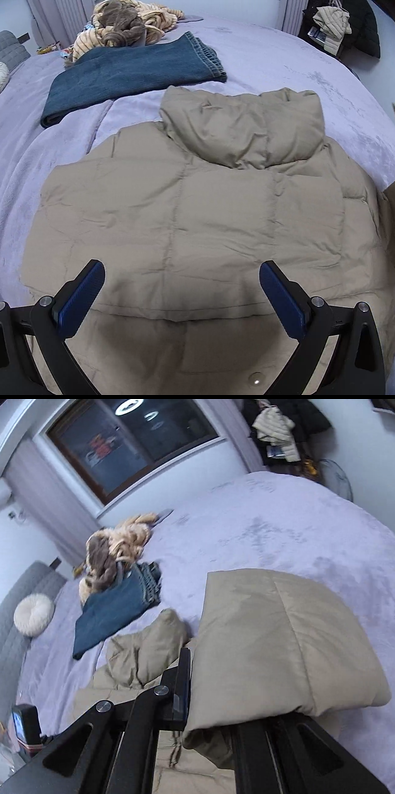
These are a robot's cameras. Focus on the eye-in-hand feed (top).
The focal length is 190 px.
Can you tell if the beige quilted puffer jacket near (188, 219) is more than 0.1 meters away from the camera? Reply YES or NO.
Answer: YES
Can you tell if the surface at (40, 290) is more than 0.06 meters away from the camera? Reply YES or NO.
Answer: YES
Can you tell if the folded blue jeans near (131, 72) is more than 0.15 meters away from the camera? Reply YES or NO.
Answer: YES
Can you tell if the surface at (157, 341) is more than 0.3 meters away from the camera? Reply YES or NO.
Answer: NO
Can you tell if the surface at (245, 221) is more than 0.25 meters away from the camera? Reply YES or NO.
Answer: NO
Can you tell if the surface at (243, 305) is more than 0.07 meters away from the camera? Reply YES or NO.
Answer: YES
